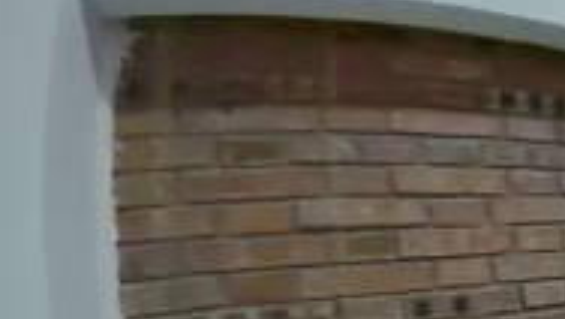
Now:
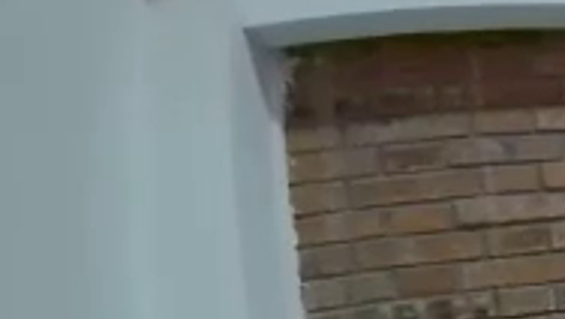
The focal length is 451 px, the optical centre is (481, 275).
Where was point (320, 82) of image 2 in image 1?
[158, 60]
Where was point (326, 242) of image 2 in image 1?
[150, 239]
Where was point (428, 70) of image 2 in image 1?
[279, 58]
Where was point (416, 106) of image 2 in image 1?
[262, 96]
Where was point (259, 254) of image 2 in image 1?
[70, 250]
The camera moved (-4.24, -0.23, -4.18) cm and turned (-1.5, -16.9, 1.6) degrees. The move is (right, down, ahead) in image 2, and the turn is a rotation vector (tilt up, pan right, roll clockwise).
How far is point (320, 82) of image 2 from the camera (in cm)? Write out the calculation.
Same point in image 1: (158, 60)
Lens distortion: too large to triangulate
Estimated depth ~ 80.3 cm
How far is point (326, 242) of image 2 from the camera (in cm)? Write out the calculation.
Same point in image 1: (150, 239)
Lens distortion: too large to triangulate
Estimated depth ~ 80.8 cm
